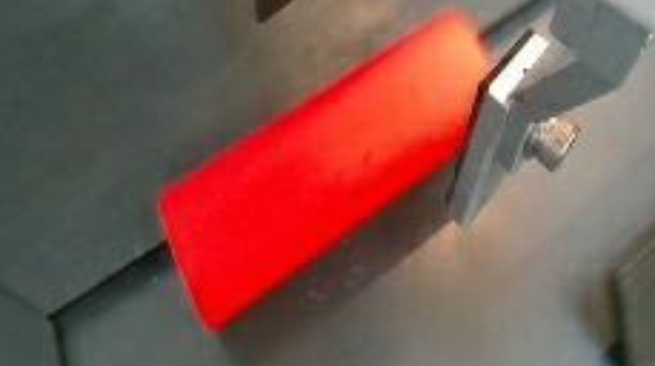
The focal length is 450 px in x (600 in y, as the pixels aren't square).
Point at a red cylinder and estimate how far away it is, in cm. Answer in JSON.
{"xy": [247, 218], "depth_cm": 17.6}
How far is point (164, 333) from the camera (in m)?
0.203
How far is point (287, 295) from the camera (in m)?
0.208
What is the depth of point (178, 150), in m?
0.211
